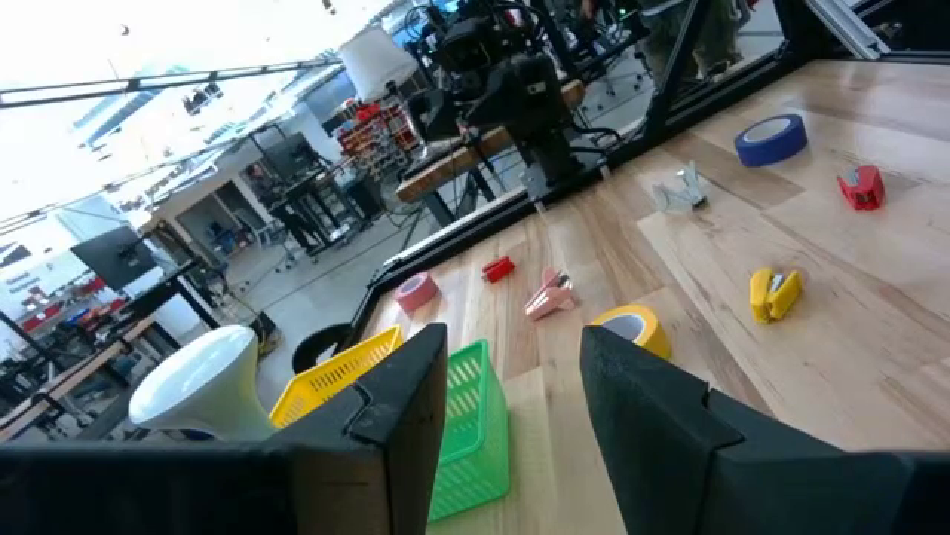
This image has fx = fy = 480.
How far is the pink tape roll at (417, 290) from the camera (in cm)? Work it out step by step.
True span ≈ 5.6 cm
Edge pixels: (400, 302), (432, 281)
Apparent span = sqrt((432 - 400)^2 + (302 - 281)^2) = 38 px
Distance = focal length * true span / apparent span = 480 * 5.6 / 38 = 70.7 cm
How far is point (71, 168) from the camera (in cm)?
399.3
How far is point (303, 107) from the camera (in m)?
4.684
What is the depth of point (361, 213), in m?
4.657
